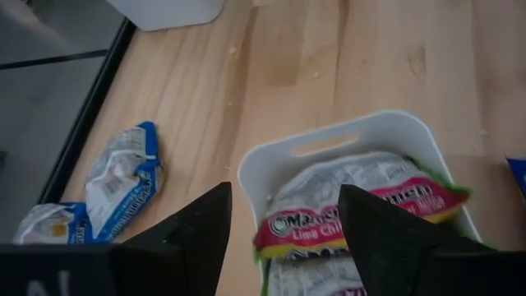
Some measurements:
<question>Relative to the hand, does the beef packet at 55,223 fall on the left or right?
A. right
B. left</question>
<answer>B.</answer>
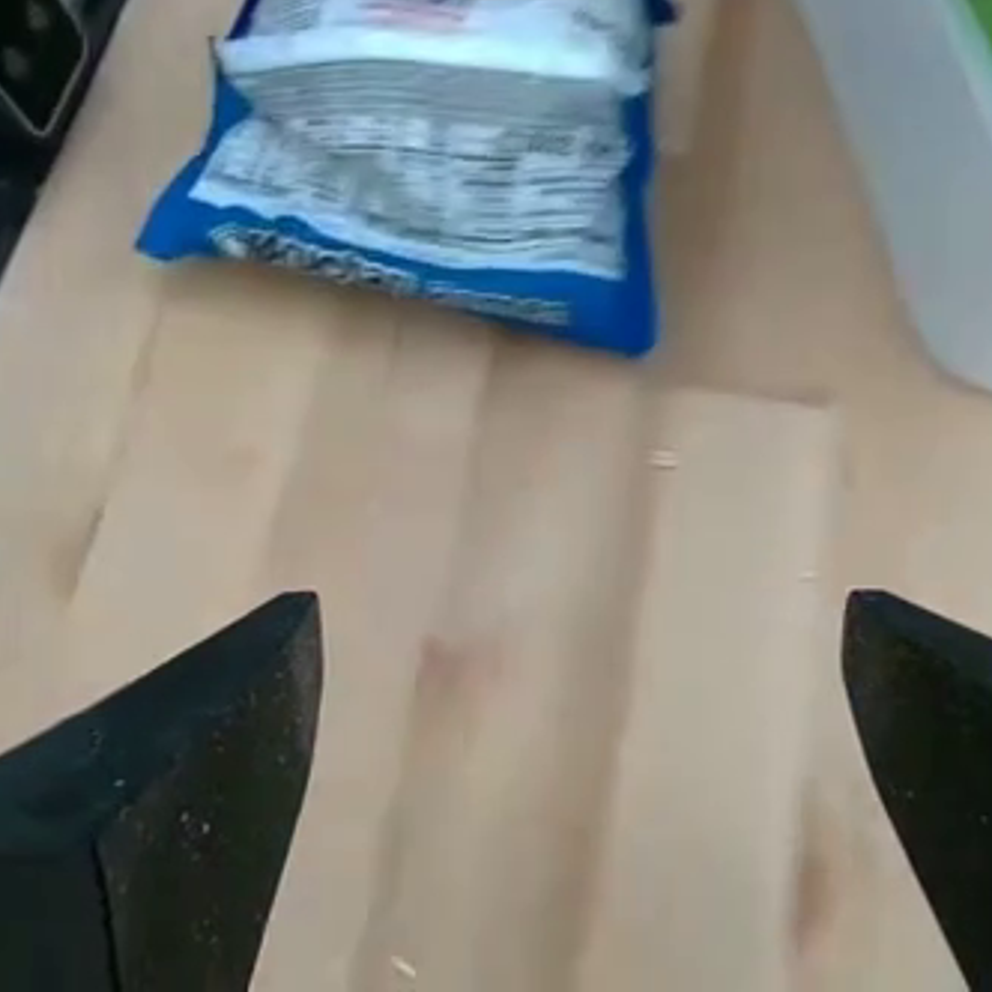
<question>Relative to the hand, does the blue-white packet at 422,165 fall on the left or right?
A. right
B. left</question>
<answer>B.</answer>
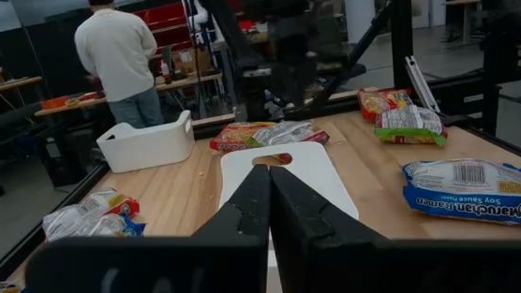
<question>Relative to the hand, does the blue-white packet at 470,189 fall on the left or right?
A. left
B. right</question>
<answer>B.</answer>
